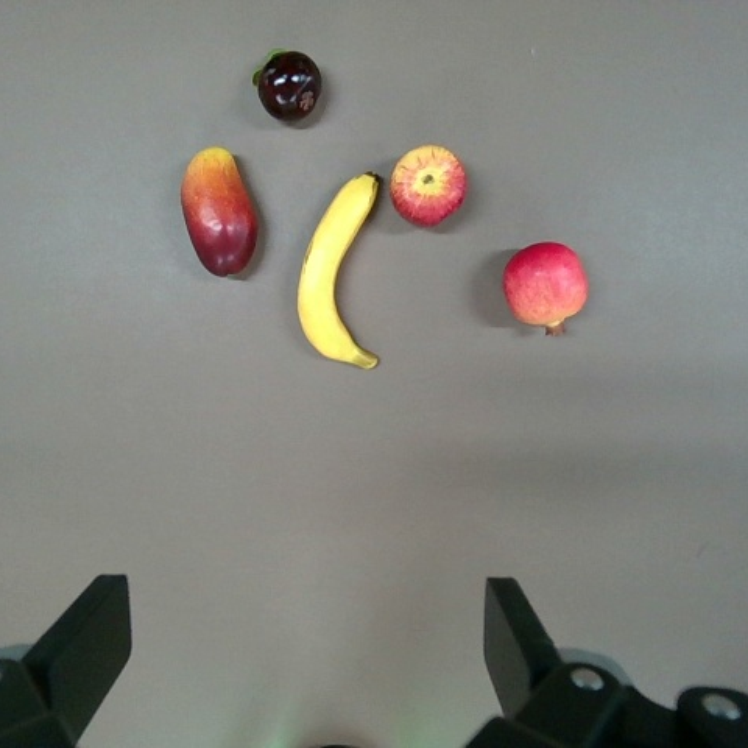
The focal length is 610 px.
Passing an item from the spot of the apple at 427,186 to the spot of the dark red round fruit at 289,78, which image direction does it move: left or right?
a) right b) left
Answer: b
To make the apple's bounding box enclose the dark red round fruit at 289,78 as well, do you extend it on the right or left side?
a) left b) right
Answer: a
